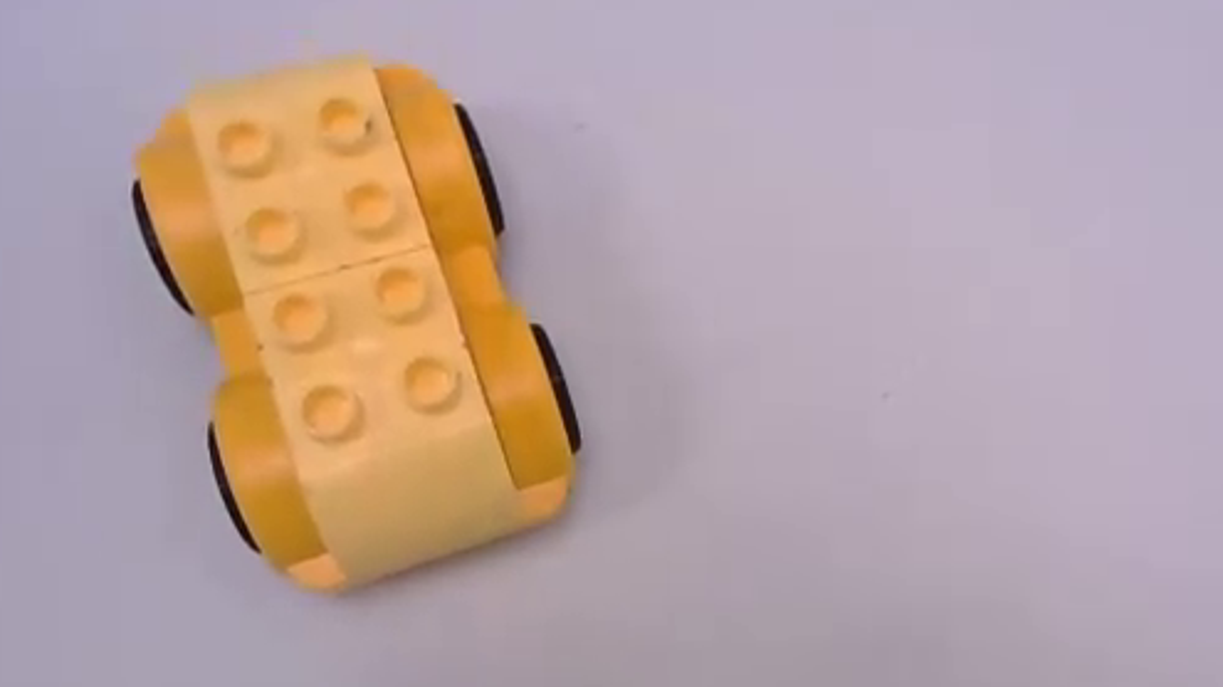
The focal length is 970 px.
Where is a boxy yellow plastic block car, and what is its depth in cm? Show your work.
Location: (394, 426)
Edge pixels: (274, 73), (431, 557)
Apparent size = √((431 - 274)² + (557 - 73)²) = 509 px
Actual size ≈ 8.8 cm
Distance = focal length × actual size / apparent size = 970 × 8.8 / 509 = 16.8 cm
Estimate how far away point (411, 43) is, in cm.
21.2
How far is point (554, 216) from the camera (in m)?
0.211
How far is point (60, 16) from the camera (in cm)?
19.9
